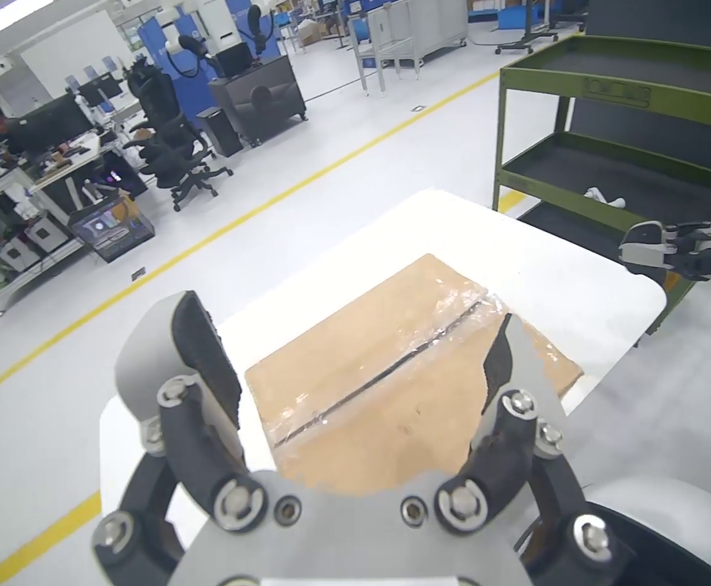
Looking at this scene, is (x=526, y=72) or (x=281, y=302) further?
(x=526, y=72)

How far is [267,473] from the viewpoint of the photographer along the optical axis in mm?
64

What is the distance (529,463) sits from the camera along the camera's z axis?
69 millimetres

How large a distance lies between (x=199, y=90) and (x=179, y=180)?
4.971 feet

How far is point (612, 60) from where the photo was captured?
0.824 m

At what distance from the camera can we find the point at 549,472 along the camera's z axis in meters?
0.073

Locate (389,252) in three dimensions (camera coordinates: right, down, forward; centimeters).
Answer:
(8.1, -9.5, 71.2)

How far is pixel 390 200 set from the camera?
202.5 centimetres

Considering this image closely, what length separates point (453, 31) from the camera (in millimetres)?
3870

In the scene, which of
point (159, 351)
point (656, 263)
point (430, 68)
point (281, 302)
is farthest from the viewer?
point (430, 68)

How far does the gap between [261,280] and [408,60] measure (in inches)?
168.85

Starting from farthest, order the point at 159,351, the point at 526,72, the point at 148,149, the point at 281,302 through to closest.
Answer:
1. the point at 148,149
2. the point at 526,72
3. the point at 281,302
4. the point at 159,351

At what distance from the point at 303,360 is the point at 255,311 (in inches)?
14.56

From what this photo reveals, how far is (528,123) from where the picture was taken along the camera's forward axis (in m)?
2.287

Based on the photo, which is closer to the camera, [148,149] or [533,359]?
[533,359]

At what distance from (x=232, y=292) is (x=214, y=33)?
3027mm

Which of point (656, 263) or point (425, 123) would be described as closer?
point (656, 263)

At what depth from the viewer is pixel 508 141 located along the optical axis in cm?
218.4

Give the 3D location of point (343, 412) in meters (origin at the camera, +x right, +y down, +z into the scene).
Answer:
(-0.013, 0.128, 0.313)

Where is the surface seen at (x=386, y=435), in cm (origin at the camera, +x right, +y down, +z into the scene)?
(3.1, 14.1, 28.7)

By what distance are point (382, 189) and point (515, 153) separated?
0.951 meters

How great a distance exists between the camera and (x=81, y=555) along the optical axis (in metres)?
0.984

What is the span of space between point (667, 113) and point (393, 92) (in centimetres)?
357.7
